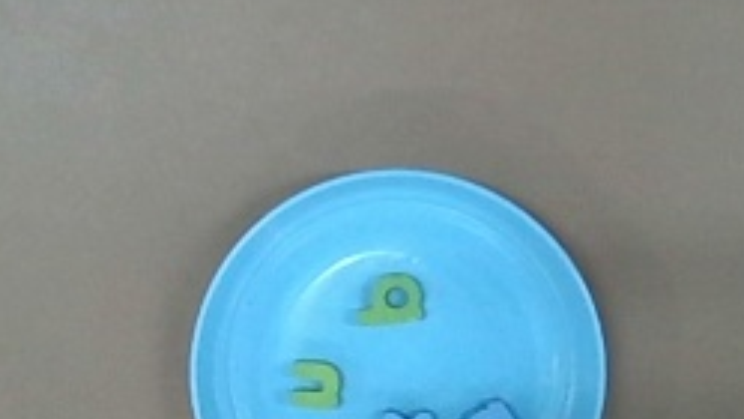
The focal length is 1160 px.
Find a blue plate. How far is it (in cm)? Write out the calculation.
Location: (398, 360)
Edges: (192, 374), (605, 374)
Size in pixels = 605 - 192 = 413 px
True size ≈ 19.9 cm
Depth = focal length × true size / size in pixels = 1160 × 19.9 / 413 = 55.9 cm
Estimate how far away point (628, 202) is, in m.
0.573
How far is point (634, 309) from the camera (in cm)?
57.9
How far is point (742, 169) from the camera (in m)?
0.571
